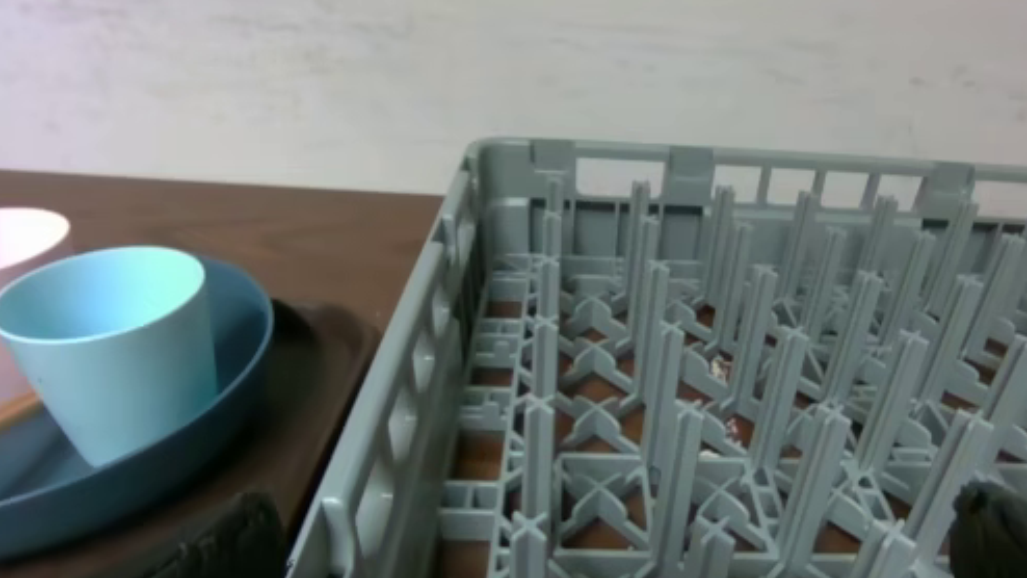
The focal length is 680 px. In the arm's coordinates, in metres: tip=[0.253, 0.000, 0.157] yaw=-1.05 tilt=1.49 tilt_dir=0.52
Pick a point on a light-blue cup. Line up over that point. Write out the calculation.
Light-blue cup: pixel (140, 381)
Where the gripper would land: below the image
Offset right in the image ≈ -0.189 m
Offset up in the image ≈ 0.155 m
Image right, in the arm's axes = (cos(yaw), sin(yaw)) = (cos(-1.05), sin(-1.05)) = (0.498, -0.867)
Image up, in the arm's axes = (-sin(yaw), cos(yaw)) = (0.867, 0.498)
Move = offset right × image right + offset up × image up = -0.189 × (0.498, -0.867) + 0.155 × (0.867, 0.498) = (0.040, 0.241) m
New position = tip + move = (0.253, 0.000) + (0.040, 0.241) = (0.293, 0.241) m
Length of the move = √(0.040² + 0.241²) = 0.244 m
Lined up to begin with (within 0.02 m)? 0.244 ≥ 0.02, so no
